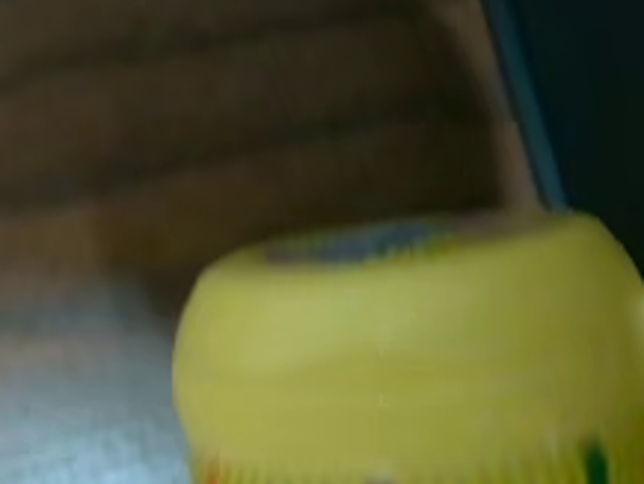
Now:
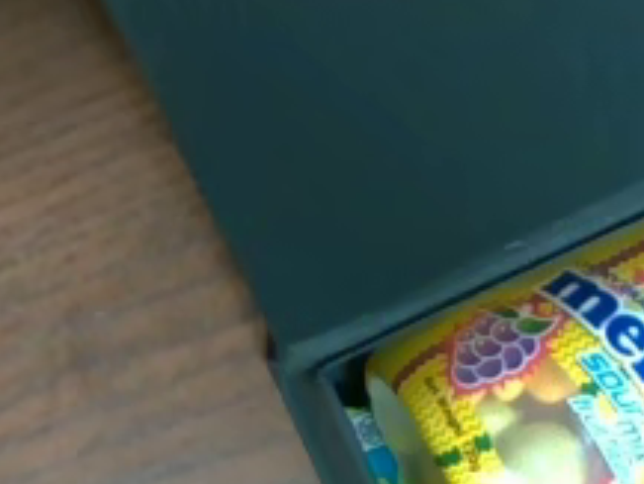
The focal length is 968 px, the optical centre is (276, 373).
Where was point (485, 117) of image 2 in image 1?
out of view
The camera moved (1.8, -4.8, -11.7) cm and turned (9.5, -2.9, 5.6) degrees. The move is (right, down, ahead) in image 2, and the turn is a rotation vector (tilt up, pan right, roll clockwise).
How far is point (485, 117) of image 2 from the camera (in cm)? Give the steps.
In image 1: out of view, so can't triangulate
Depth by eye ≈ 19.1 cm
